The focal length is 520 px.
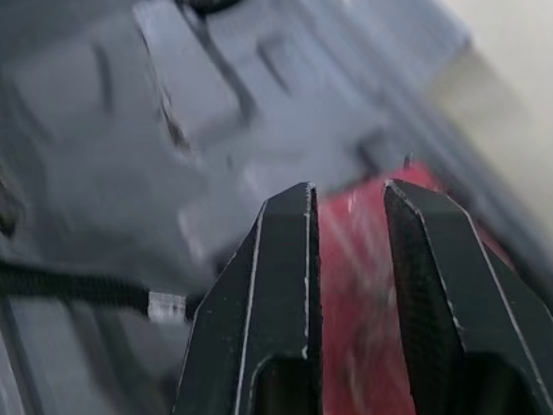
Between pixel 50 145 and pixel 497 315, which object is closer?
pixel 497 315

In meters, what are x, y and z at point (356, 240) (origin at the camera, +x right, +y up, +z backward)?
(0.018, -0.007, -0.115)

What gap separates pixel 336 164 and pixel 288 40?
49 millimetres

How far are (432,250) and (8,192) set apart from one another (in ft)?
0.37

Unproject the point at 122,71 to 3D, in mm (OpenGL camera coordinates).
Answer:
(-48, 42, -160)

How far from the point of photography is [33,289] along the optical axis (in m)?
0.12

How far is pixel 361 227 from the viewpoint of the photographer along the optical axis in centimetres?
11.6

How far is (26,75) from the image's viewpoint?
0.515ft

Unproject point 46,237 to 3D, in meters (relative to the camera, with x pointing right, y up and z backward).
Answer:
(-0.057, -0.007, -0.131)

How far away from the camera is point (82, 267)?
129 millimetres

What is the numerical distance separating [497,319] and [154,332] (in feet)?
0.27

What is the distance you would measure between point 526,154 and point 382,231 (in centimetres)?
6.3

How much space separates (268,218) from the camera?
8.1cm

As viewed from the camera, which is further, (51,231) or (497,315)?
(51,231)

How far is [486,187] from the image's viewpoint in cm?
13.1

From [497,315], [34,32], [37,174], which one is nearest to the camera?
[497,315]

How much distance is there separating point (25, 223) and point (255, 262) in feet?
0.28

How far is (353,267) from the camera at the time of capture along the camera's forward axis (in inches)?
4.40

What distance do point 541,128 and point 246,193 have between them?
9.3cm

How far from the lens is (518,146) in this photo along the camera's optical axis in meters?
0.15

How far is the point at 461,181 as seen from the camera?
5.17 inches

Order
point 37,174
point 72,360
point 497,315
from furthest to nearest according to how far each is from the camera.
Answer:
point 37,174, point 72,360, point 497,315
